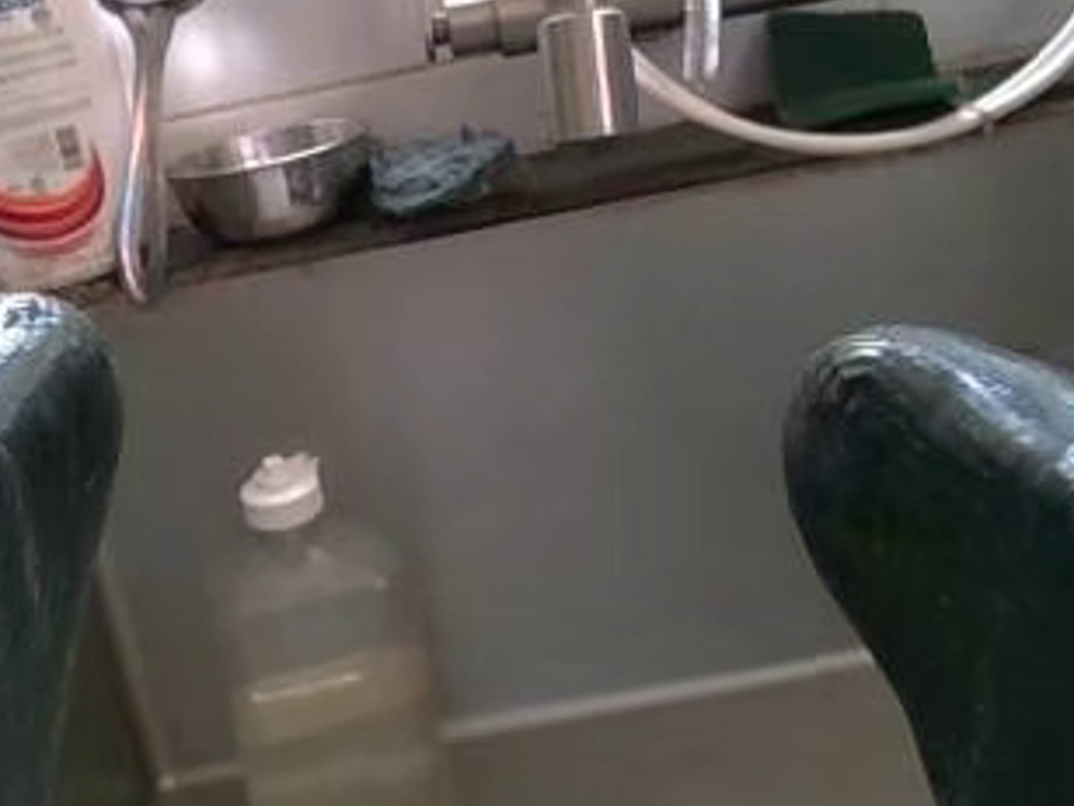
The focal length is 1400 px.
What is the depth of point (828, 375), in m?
0.101
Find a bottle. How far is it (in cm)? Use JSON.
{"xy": [336, 703], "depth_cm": 51.7}
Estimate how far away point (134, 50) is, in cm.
55.8
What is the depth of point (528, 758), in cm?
57.9
